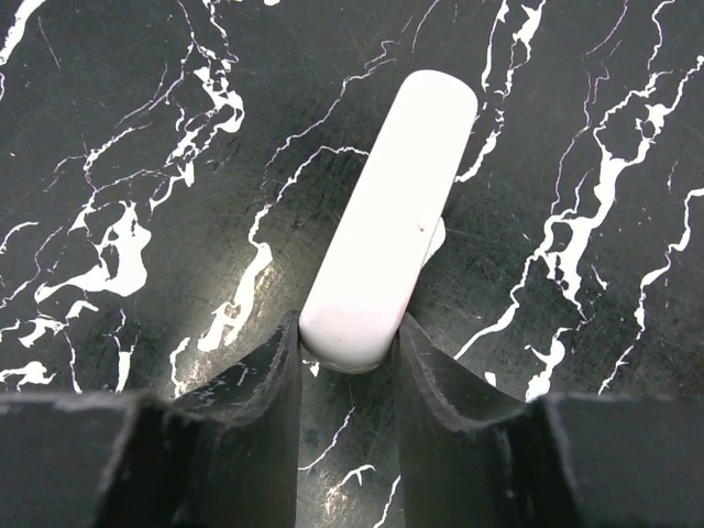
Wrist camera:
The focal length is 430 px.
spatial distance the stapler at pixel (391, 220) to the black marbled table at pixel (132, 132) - 12.7 cm
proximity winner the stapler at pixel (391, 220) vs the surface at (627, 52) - the stapler at pixel (391, 220)
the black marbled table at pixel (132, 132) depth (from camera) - 18.3 cm
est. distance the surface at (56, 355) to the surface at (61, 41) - 13.5 cm
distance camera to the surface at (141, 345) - 18.2 cm
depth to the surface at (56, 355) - 18.2 cm
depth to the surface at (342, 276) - 12.5 cm
